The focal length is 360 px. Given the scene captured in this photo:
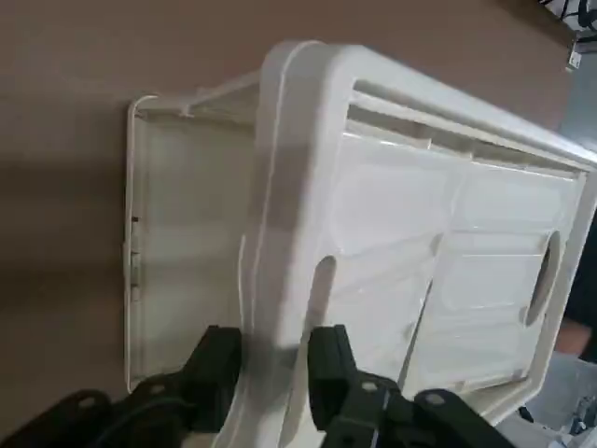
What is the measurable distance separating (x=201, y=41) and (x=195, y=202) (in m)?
0.148

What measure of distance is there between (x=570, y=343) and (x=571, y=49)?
2.369ft

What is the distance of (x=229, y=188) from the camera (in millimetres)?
365

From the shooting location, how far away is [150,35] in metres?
0.304

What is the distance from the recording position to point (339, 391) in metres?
0.107

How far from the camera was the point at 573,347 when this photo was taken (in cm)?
94.1

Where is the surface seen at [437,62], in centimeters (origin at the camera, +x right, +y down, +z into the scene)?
(19.8, -24.3, 52.4)

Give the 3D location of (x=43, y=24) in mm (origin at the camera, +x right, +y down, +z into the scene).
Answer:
(-189, -149, 262)

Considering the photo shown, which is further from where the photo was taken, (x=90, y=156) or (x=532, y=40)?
(x=532, y=40)

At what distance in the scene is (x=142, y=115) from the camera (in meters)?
0.312

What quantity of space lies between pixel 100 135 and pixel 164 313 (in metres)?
0.176

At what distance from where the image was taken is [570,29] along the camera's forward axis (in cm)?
74.7

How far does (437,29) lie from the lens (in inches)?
20.16

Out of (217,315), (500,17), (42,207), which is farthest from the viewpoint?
(500,17)

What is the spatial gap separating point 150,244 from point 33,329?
0.116m

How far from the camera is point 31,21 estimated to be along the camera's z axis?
25.8 cm

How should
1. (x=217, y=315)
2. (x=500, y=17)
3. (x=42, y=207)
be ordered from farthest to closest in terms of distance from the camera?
(x=500, y=17), (x=217, y=315), (x=42, y=207)

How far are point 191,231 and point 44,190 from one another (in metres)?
0.124

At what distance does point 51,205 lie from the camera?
29.0 centimetres

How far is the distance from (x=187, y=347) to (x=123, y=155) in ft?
0.664

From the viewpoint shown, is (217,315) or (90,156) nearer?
(90,156)

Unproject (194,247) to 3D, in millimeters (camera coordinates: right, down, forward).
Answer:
(-107, 20, 361)

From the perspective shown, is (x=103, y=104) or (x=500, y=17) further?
(x=500, y=17)
